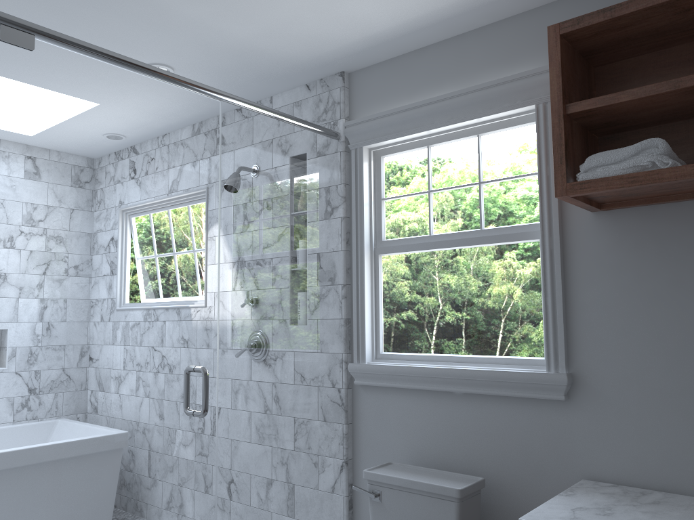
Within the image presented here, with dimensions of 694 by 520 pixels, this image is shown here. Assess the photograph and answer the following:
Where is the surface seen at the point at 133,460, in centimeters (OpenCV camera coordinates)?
(-179, 169, 505)

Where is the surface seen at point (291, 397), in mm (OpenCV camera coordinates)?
(-486, 1193, 5223)

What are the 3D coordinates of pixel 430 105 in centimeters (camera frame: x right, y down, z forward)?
(36, -67, 260)

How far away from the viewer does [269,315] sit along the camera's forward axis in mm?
5586

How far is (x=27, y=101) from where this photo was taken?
20.8 ft

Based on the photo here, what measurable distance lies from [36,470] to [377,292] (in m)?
3.12

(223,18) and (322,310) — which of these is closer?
(223,18)

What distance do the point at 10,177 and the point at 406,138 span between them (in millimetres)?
4953

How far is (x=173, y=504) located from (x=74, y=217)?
3184 millimetres

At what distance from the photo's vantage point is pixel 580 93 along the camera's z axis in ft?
6.72

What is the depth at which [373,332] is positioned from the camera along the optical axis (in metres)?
2.80

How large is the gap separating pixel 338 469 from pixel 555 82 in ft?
13.4

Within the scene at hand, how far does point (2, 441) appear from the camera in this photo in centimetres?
487

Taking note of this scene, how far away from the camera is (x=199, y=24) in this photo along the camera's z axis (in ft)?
8.11

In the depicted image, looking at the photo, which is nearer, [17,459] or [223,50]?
[223,50]

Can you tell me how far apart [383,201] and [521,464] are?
1.31 m

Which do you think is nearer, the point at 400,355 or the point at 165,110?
the point at 400,355

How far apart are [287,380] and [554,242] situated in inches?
138

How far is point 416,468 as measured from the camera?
2457mm

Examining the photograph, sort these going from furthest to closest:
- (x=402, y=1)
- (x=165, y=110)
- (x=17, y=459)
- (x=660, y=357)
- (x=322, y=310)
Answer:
(x=165, y=110) → (x=322, y=310) → (x=17, y=459) → (x=402, y=1) → (x=660, y=357)

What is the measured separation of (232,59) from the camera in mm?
2814

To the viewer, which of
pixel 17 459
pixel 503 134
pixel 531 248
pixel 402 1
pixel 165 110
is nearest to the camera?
pixel 402 1

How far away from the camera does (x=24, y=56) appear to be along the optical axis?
5.54 m
